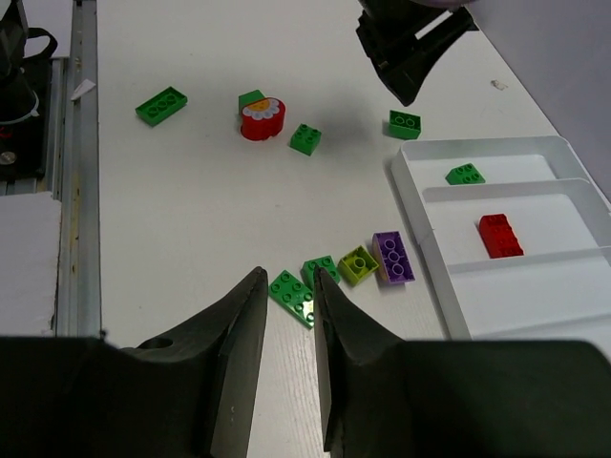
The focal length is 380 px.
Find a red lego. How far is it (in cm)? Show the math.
Location: (263, 114)
Edge pixels: (241, 118), (282, 120)
Apparent span = √((282 − 241)² + (120 − 118)²) = 41 px
Real span ≈ 5.5 cm
Distance from the camera = focal length × real span ÷ apparent span = 380 × 5.5 ÷ 41 = 51.0 cm
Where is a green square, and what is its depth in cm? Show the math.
Location: (357, 264)
Edge pixels: (344, 275), (370, 254)
Apparent span = √((370 − 344)² + (275 − 254)²) = 33 px
Real span ≈ 3.9 cm
Distance from the camera = focal length × real span ÷ apparent span = 380 × 3.9 ÷ 33 = 44.9 cm
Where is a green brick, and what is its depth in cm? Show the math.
Location: (287, 290)
Edge pixels: (287, 310), (306, 287)
Apparent span = √((306 − 287)² + (310 − 287)²) = 30 px
Real span ≈ 3.2 cm
Distance from the camera = focal length × real span ÷ apparent span = 380 × 3.2 ÷ 30 = 40.5 cm
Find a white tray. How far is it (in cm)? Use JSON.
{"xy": [546, 293], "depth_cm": 45.6}
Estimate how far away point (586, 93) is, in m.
0.566
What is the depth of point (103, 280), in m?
0.386
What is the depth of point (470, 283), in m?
0.446
